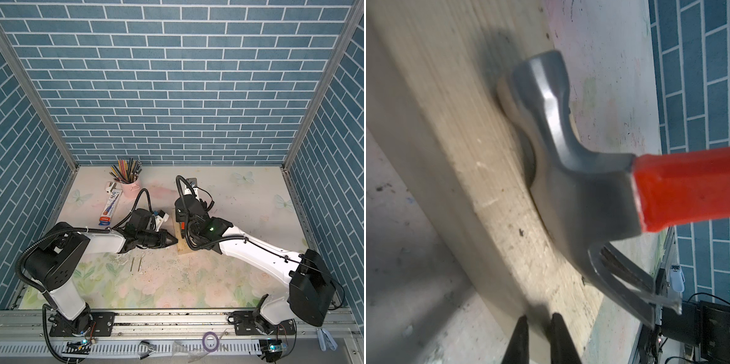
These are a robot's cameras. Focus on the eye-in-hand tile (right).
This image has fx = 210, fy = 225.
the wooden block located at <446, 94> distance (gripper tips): 0.090 m
